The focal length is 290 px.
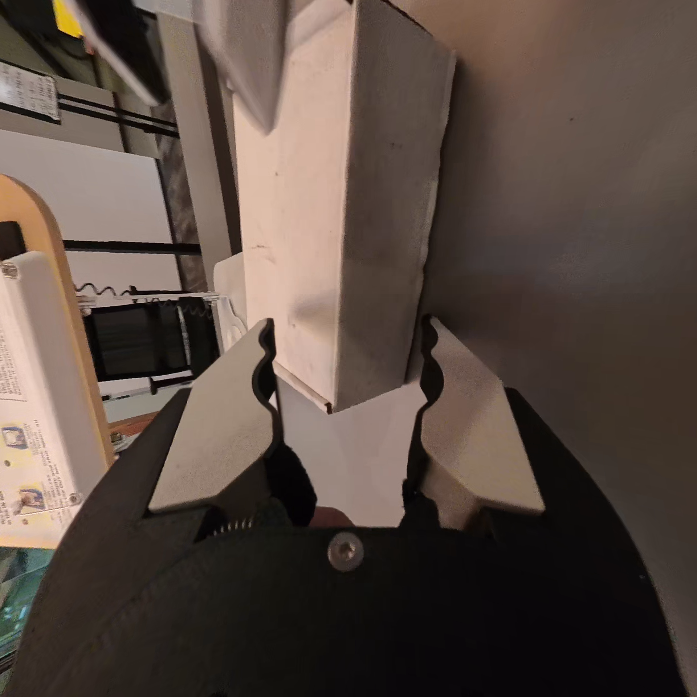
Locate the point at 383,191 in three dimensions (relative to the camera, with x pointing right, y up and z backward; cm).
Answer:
(1.4, 6.2, -11.5)

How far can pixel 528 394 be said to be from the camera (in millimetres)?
120

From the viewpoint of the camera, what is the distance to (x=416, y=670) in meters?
0.04

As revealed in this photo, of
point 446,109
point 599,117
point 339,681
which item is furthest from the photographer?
point 446,109

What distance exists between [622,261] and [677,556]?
9.5 cm

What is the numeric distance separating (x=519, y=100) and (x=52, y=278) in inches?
12.64

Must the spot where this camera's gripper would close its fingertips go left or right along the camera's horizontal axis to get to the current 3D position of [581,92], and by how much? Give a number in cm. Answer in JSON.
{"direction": "right", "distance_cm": 7.3}

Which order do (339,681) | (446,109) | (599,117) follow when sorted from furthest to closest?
(446,109) → (599,117) → (339,681)

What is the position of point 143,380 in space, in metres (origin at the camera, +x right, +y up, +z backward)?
(-2.357, -0.365, -3.363)

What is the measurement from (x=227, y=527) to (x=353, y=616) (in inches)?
1.40

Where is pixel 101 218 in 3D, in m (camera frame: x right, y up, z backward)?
(-2.904, 1.528, -3.443)

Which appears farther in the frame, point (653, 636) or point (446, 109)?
point (446, 109)

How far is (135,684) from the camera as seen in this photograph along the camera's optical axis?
1.45 inches

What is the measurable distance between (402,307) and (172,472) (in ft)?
0.37

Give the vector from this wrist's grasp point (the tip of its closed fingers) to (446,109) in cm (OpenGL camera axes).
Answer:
(4.1, 8.4, 3.0)

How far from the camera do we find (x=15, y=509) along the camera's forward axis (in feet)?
0.93

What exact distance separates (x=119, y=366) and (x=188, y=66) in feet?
6.44

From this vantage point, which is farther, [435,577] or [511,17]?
[511,17]

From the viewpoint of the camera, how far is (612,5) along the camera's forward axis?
0.08 m

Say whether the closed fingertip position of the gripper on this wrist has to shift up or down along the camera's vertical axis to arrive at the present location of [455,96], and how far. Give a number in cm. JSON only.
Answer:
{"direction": "up", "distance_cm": 9.0}

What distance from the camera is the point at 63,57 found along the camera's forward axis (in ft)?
15.61

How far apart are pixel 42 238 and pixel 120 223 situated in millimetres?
4424

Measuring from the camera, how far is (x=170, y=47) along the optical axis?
391mm

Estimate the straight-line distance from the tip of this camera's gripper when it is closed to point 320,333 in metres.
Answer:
0.02

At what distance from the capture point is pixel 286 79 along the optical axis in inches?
4.68

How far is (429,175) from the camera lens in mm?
127

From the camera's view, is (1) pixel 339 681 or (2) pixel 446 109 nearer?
(1) pixel 339 681
